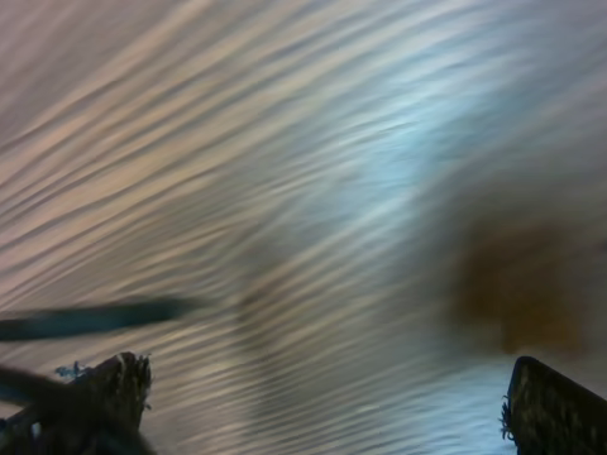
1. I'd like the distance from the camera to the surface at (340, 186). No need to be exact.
Depth: 12 centimeters.
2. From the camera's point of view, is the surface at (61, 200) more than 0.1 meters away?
yes
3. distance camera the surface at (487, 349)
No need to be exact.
11 centimeters, roughly.
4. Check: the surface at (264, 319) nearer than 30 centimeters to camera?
yes
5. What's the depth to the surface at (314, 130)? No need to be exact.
Its depth is about 12 centimeters.
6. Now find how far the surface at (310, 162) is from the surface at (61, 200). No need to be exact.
roughly 10 centimeters
